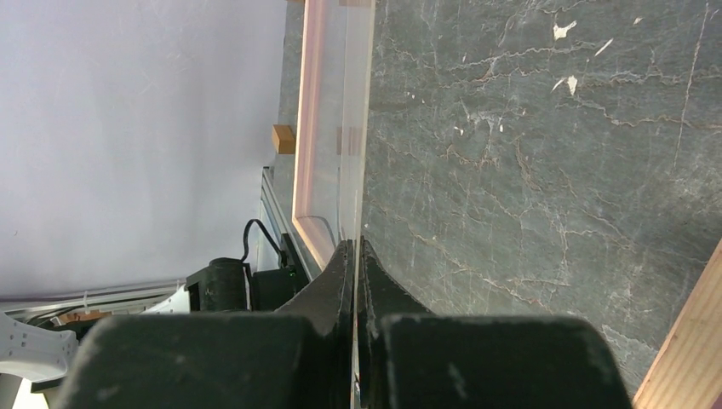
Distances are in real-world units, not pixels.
Input: For the log: distance between point column 288, row 230 and point column 83, row 30? A rough figure will do.
Output: around 43cm
Input: What distance separates point column 83, row 30 from the camera? A rough figure will do.
Output: around 54cm
Input: How far into the scene is point column 288, row 230, counting from the camera? A rough figure will do.
Output: around 61cm
Input: For the log: distance between point column 169, row 118 and point column 299, row 113? A rough figure will do.
Output: around 33cm
Input: am i right that point column 442, row 31 is further from camera than point column 299, row 113
Output: nope
Input: distance from camera to point column 247, row 92? A rough figure will do.
Output: around 68cm
Input: Is distance camera to point column 495, row 285 smaller than 10cm?
Output: nope
